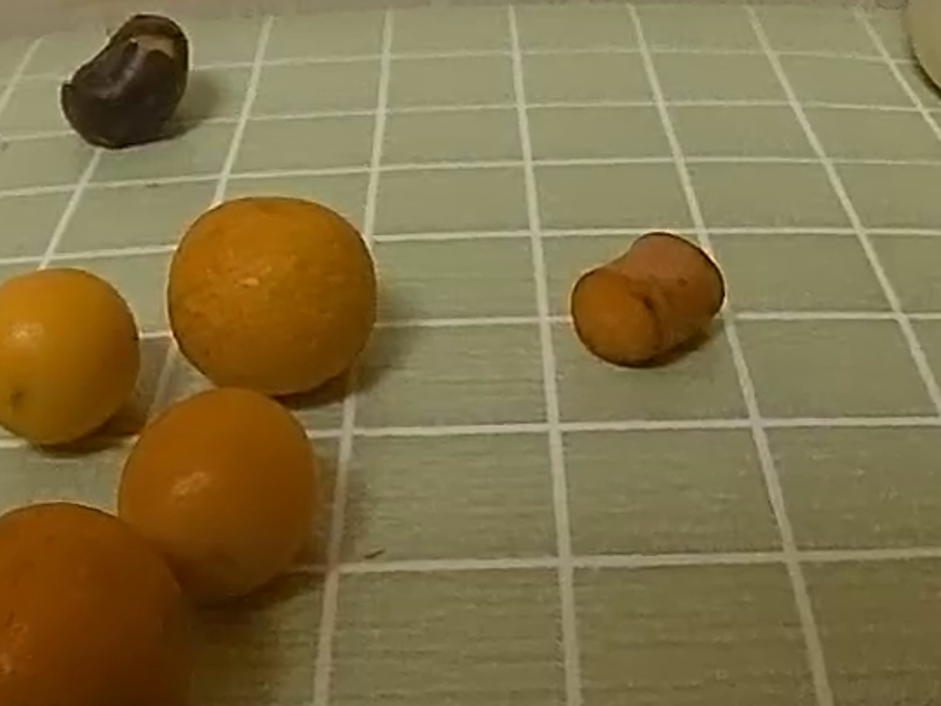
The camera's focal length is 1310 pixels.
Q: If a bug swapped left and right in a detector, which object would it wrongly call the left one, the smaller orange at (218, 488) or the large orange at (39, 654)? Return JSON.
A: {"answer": "the smaller orange"}
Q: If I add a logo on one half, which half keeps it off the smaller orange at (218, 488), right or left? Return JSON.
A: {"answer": "right"}
